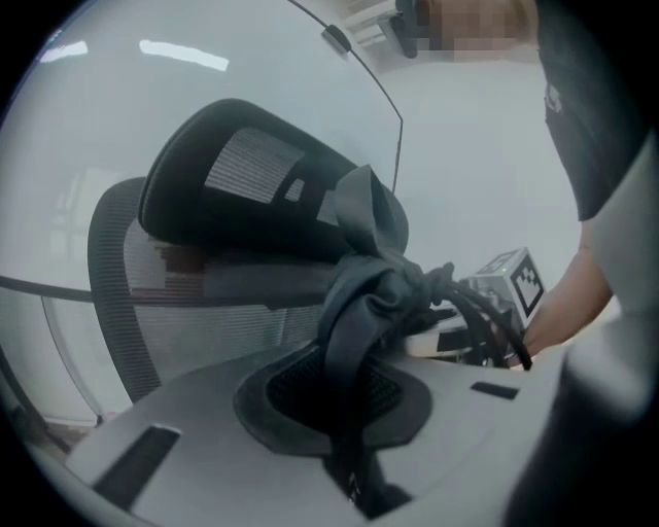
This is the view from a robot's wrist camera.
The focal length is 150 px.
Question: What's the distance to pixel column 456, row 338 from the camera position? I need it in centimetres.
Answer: 10.9

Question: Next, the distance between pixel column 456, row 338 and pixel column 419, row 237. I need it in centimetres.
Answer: 68.5

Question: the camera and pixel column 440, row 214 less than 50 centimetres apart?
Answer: no

